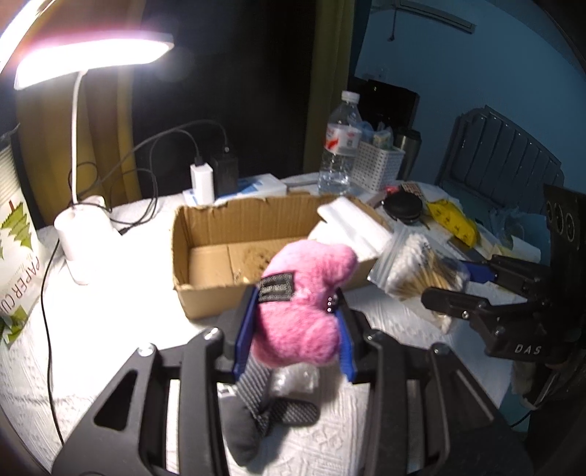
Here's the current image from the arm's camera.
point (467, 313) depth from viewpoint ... 4.3 in
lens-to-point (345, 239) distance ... 10.8 in
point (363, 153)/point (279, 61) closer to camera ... point (363, 153)
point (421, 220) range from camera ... 17.5 in
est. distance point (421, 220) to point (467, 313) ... 15.4 in
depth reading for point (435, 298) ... 5.2 in
